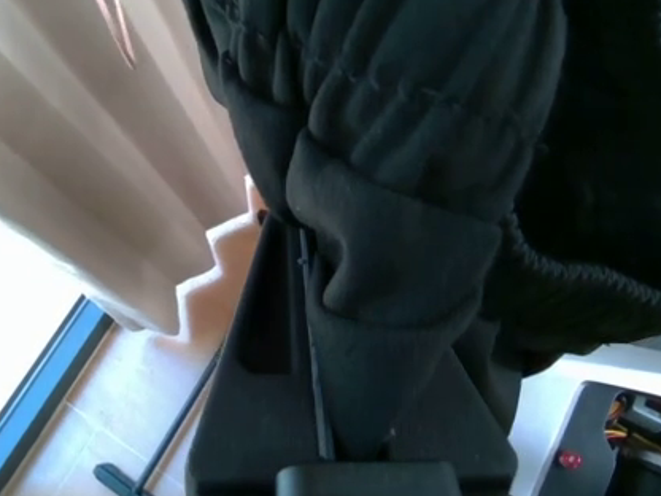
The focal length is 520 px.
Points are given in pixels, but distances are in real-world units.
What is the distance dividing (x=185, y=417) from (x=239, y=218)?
53.6 centimetres

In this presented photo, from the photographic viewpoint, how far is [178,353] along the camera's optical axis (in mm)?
1305

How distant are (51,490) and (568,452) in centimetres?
113.1

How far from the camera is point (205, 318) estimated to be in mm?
1337

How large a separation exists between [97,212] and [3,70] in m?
0.354

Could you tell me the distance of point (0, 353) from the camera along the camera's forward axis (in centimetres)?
118.8

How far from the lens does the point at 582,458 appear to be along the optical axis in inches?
33.95

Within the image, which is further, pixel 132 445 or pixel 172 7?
pixel 132 445

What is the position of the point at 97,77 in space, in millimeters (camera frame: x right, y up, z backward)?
(-414, 305, -882)

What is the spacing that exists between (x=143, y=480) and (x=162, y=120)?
81.3cm

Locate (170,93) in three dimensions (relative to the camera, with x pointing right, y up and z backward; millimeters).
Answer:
(-305, 297, -963)

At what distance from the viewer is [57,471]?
4.001 ft

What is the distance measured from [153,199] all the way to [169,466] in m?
0.629

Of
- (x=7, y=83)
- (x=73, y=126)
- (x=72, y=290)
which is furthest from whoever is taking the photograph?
(x=72, y=290)

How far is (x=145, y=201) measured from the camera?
1.015 m

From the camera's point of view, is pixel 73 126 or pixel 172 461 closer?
pixel 73 126

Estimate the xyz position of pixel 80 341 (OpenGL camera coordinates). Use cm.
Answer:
(-65.0, -24.2, -129.7)

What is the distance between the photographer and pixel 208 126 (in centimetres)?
112.3

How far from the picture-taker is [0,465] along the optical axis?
3.904 ft

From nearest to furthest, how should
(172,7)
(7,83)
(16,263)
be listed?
(7,83)
(172,7)
(16,263)

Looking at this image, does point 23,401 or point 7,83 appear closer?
point 7,83

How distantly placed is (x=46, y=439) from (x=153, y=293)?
494mm

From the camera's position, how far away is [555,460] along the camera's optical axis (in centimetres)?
86.4
